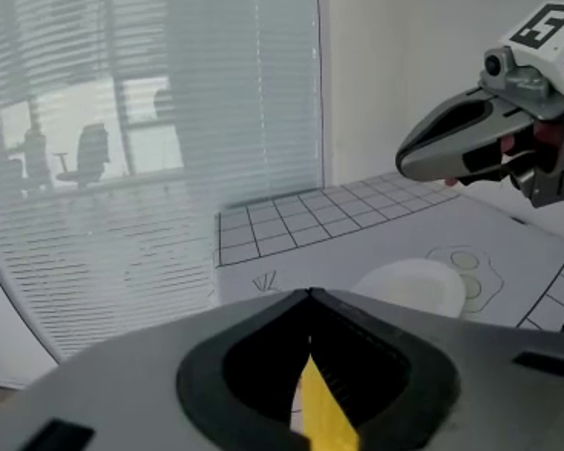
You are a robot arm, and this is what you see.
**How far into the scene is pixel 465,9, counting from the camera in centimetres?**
29.2

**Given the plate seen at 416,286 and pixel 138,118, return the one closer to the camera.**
plate seen at 416,286

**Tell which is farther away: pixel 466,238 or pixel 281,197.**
pixel 281,197

